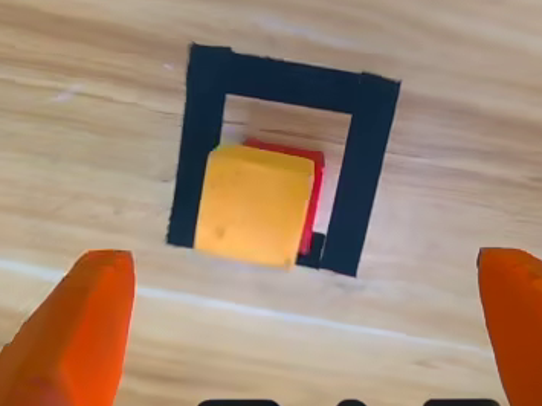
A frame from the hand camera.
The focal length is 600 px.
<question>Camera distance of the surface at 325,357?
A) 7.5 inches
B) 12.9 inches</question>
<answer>B) 12.9 inches</answer>
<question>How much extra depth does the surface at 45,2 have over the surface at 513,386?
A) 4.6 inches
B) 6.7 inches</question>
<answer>B) 6.7 inches</answer>
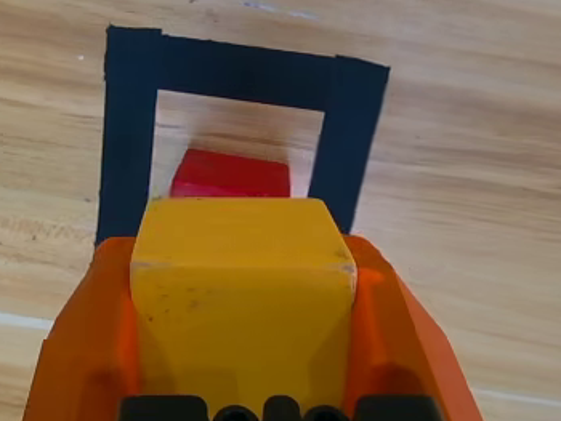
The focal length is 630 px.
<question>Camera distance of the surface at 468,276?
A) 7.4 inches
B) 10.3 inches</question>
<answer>B) 10.3 inches</answer>
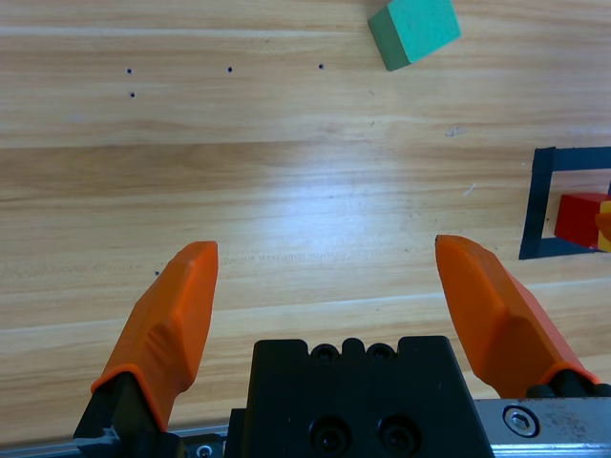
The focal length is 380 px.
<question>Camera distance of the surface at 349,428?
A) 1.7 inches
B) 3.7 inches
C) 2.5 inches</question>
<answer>C) 2.5 inches</answer>
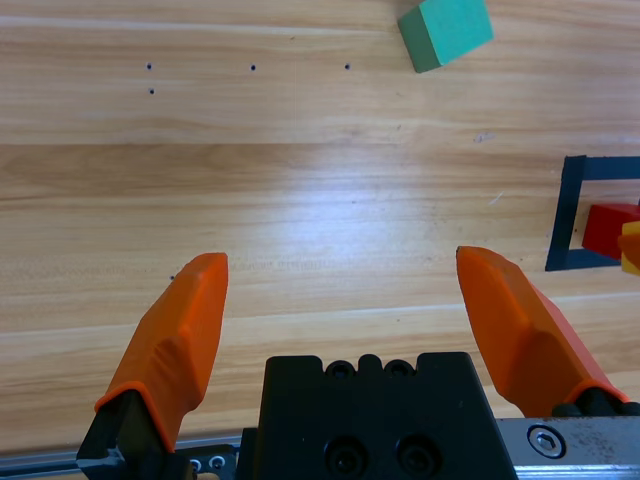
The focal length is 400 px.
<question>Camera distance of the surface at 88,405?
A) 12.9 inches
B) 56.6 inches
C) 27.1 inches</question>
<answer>A) 12.9 inches</answer>
